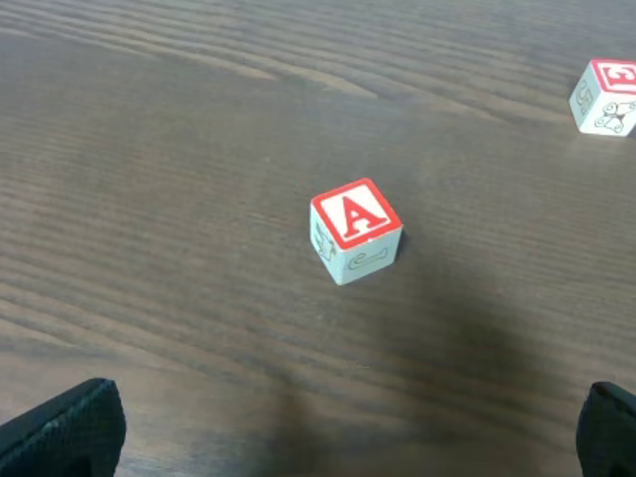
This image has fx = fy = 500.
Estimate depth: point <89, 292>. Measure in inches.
9
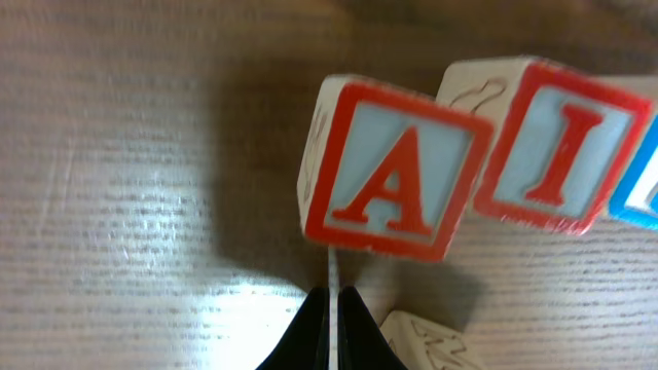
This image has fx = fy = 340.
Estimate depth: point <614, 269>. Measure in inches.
5
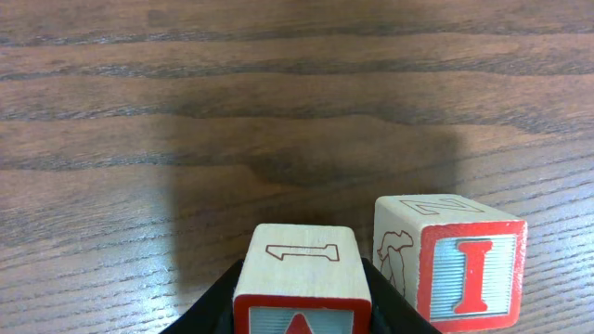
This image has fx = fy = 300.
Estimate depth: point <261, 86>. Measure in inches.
4
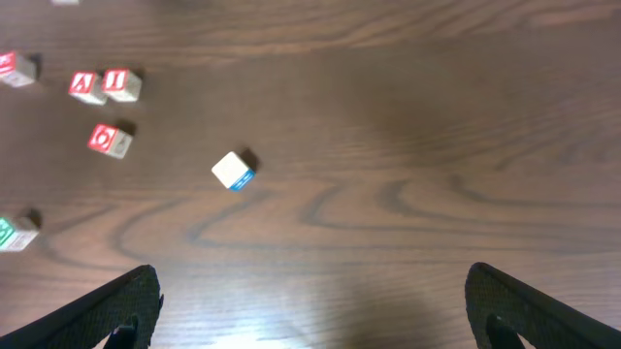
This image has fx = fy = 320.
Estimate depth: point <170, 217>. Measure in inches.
15
